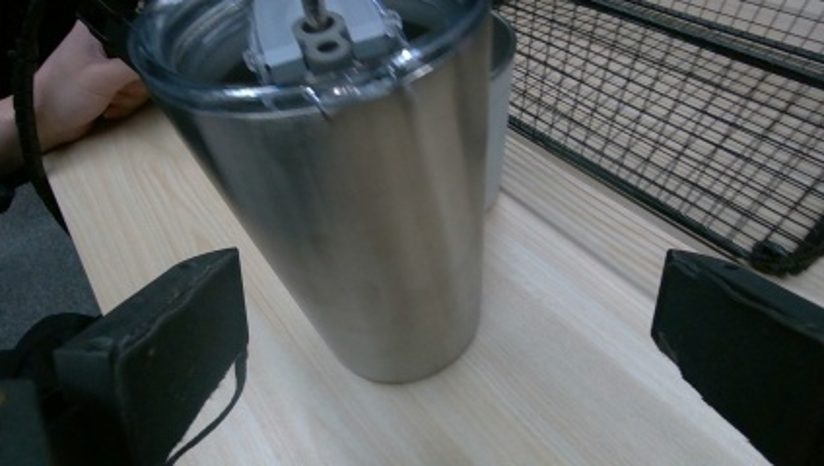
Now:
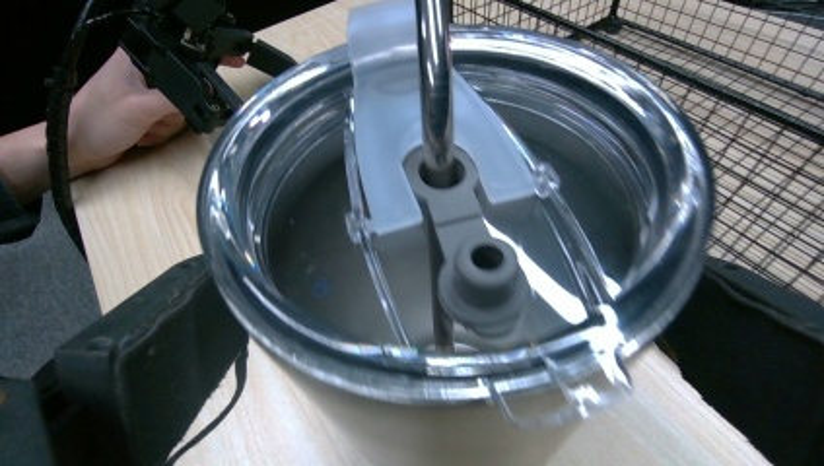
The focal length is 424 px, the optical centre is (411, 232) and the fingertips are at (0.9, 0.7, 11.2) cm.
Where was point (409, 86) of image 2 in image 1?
out of view
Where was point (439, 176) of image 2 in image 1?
[315, 24]
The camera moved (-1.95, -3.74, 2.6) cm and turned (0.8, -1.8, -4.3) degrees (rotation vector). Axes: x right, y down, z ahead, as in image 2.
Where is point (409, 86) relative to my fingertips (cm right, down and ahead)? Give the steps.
Same point in image 1: out of view, so can't triangulate
Depth ≈ 8.3 cm
Right of the camera = (x - centre x) × depth / focal length = (409 - 411) × 8.3 / 424 = 0.0 cm
Down from the camera = (y - centre y) × depth / focal length = (86 - 232) × 8.3 / 424 = -2.9 cm
From the fingertips = (right, down, depth) - fingertips = (0.0, -2.9, 8.3) - (0.9, 0.7, 11.2) = (-0.9, -3.6, -2.9) cm
Is that point where the fingertips would close? no
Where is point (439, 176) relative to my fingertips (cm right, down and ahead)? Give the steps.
Same point in image 1: (315, 24)
Lens distortion: small
Without the rotation = (315, 24) rotated by (-0.8, 1.8, 4.3) degrees = (345, 26)
Parallax in y = 26 - 176 = -150 px
Pixels from centre = 26 - 232 = -206 px
Depth = (focal length × move down - pixels from centre × move ahead) / parallax = (424 × (-3.74) - (-206) × 2.6) / (-150) = (-1585.76 - (-535.6)) / (-150) = -1050.16 / (-150) = 7.0 cm
Right of the camera = (x - centre x) × depth / focal length = (439 - 411) × 7.0 / 424 = 0.5 cm
Down from the camera = (y - centre y) × depth / focal length = (176 - 232) × 7.0 / 424 = -0.9 cm
From the fingertips = (right, down, depth) - fingertips = (0.5, -0.9, 7.0) - (0.9, 0.7, 11.2) = (-0.4, -1.6, -4.2) cm
Is that point where the fingertips would close? no
